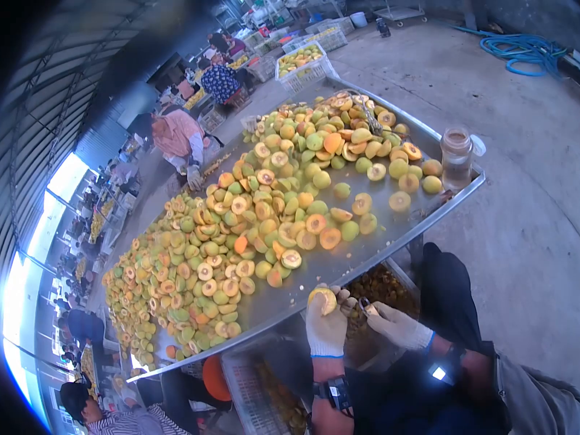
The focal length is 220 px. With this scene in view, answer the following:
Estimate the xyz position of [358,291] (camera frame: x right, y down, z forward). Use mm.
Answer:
(287, 316, 877)

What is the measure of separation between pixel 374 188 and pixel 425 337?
1.624 feet

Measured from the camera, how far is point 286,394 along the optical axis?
33.97 inches

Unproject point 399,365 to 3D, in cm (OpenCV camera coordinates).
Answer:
(26.4, 37.7, 42.2)

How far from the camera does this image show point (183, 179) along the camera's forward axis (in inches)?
64.91

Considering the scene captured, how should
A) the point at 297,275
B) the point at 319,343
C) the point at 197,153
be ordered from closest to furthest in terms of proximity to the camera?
the point at 319,343 → the point at 297,275 → the point at 197,153

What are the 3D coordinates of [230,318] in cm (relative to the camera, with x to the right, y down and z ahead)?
(-21.7, 34.4, 69.9)

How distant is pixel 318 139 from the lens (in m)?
0.78

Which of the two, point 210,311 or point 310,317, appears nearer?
point 310,317

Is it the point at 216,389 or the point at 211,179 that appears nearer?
the point at 216,389

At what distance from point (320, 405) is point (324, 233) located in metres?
0.45

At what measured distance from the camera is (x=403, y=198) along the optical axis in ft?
1.86

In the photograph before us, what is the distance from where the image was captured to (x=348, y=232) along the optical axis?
0.63m

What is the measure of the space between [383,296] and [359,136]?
612 millimetres

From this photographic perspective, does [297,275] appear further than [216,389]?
No

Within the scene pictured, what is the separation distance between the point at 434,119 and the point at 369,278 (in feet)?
3.77

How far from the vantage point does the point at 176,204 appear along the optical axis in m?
1.28

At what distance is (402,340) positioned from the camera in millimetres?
332

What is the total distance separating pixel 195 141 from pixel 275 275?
1.22m

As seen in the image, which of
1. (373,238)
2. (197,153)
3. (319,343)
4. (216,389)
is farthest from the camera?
(197,153)

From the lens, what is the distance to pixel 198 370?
38.37 inches

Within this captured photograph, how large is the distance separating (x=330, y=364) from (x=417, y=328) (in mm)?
186

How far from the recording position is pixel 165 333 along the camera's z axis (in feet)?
3.01
